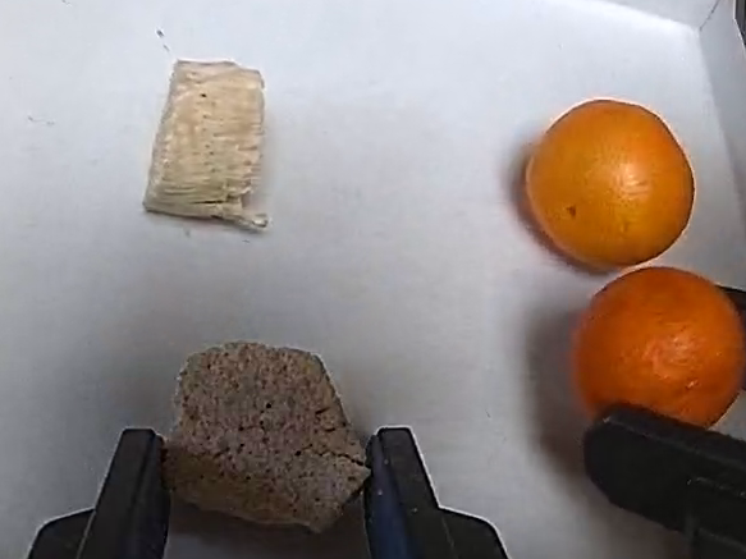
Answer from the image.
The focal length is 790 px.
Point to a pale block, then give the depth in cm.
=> x=210, y=160, 15 centimetres
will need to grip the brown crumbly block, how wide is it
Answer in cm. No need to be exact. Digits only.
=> 3
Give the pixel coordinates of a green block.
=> green block not visible
